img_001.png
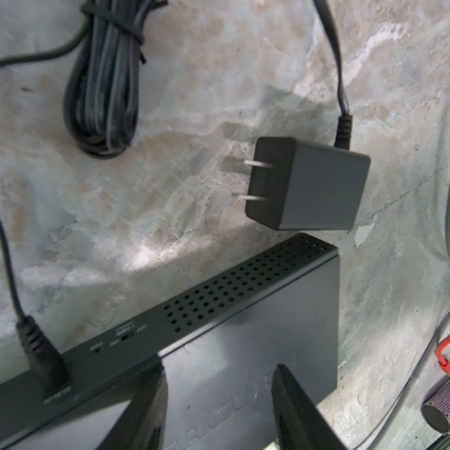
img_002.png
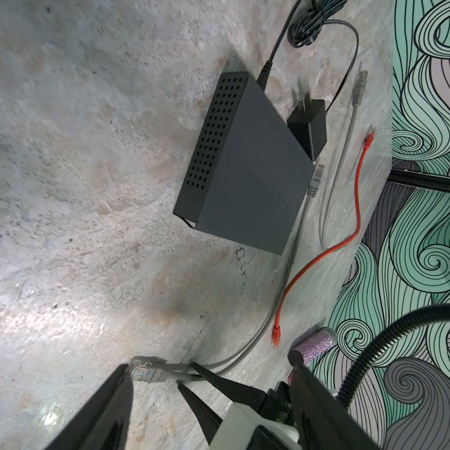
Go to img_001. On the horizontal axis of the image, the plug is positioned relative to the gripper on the left.
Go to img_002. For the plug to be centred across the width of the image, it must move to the left.
